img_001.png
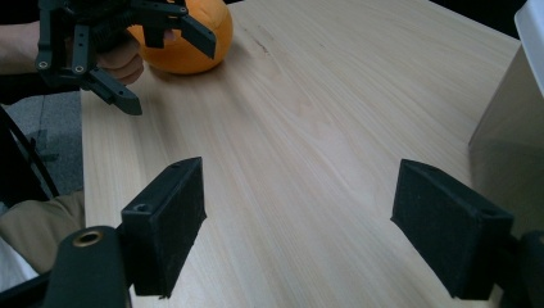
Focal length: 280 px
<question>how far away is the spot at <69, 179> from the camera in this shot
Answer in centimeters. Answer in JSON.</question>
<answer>{"result_cm": 115.9}</answer>
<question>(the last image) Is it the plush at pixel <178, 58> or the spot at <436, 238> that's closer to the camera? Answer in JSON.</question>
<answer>{"result": "spot at <436, 238>"}</answer>
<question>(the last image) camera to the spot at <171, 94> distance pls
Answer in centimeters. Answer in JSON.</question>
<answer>{"result_cm": 36.4}</answer>
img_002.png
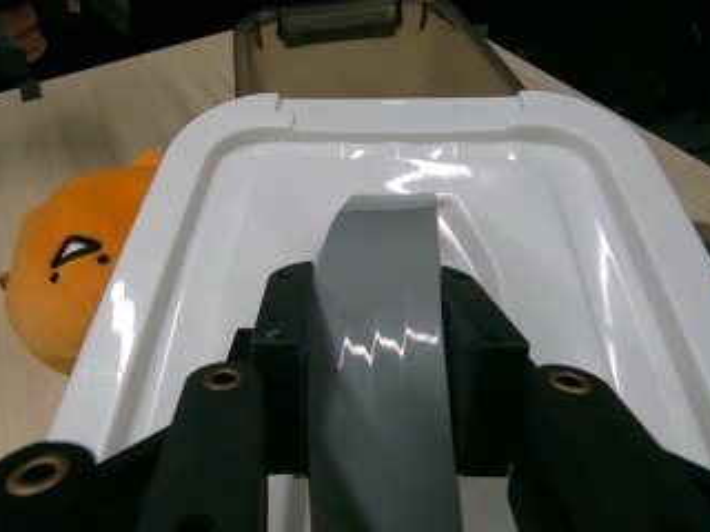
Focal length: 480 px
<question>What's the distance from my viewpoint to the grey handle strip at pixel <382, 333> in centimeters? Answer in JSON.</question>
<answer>{"result_cm": 8.3}</answer>
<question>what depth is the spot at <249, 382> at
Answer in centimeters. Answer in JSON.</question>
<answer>{"result_cm": 6.6}</answer>
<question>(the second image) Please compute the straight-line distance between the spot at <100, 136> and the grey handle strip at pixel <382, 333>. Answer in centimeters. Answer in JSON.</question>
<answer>{"result_cm": 49.3}</answer>
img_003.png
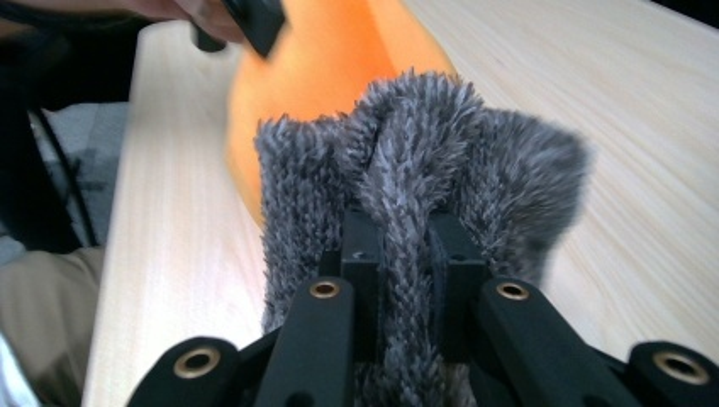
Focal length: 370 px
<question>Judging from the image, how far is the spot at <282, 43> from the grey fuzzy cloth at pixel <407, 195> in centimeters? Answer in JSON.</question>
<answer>{"result_cm": 8.4}</answer>
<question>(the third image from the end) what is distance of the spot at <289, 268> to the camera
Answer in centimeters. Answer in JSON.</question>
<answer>{"result_cm": 21.4}</answer>
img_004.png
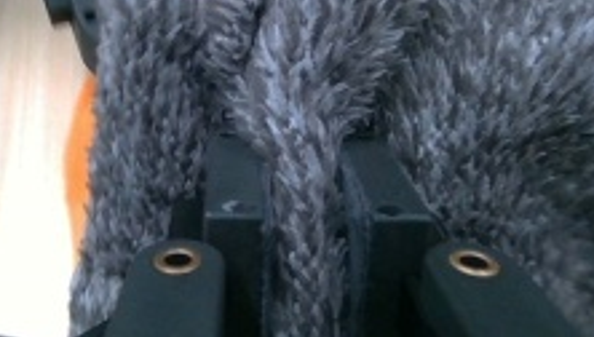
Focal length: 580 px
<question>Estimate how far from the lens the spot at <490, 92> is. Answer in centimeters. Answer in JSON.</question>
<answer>{"result_cm": 9.1}</answer>
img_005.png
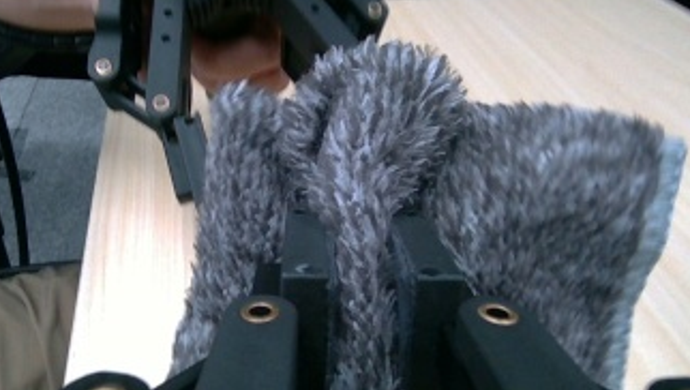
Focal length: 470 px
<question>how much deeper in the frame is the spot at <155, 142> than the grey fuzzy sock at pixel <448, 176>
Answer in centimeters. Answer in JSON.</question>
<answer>{"result_cm": 22.4}</answer>
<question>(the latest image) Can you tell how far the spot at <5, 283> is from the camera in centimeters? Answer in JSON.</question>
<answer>{"result_cm": 32.0}</answer>
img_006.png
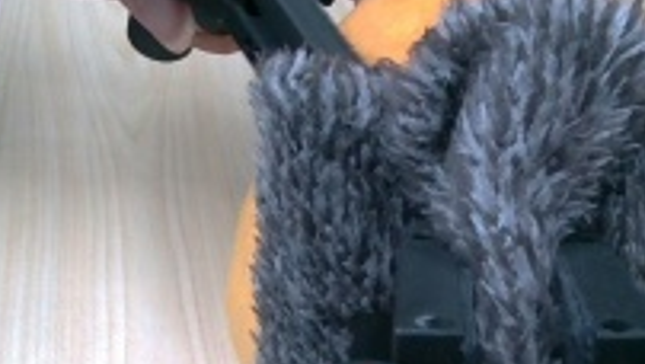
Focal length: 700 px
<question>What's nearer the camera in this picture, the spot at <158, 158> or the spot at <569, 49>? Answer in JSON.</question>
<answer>{"result": "spot at <569, 49>"}</answer>
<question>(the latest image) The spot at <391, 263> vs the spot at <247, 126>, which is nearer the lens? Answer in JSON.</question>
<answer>{"result": "spot at <391, 263>"}</answer>
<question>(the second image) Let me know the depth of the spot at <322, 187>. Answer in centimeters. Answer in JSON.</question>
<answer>{"result_cm": 16.7}</answer>
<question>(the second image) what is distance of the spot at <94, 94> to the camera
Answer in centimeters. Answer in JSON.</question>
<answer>{"result_cm": 52.5}</answer>
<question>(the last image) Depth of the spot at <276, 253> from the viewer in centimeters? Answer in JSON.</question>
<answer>{"result_cm": 9.0}</answer>
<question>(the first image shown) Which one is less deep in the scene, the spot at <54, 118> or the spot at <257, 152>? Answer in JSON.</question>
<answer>{"result": "spot at <257, 152>"}</answer>
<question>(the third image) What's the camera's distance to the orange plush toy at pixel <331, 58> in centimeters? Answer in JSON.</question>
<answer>{"result_cm": 13.2}</answer>
